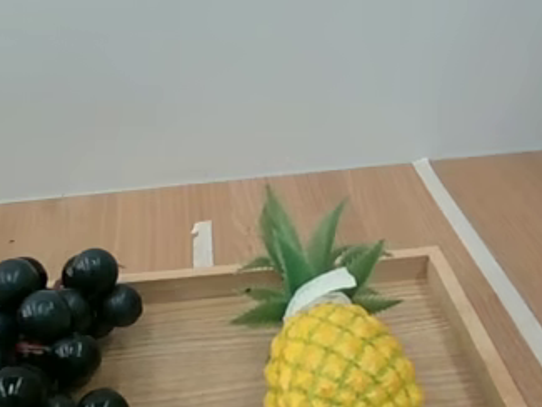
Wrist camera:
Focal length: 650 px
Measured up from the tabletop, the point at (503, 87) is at 0.05 meters.
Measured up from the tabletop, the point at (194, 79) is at 0.08 meters.
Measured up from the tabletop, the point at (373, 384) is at 0.06 meters.
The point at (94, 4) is 0.13 meters above the tabletop.
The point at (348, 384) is 0.06 meters above the tabletop.
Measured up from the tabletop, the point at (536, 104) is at 0.04 meters.
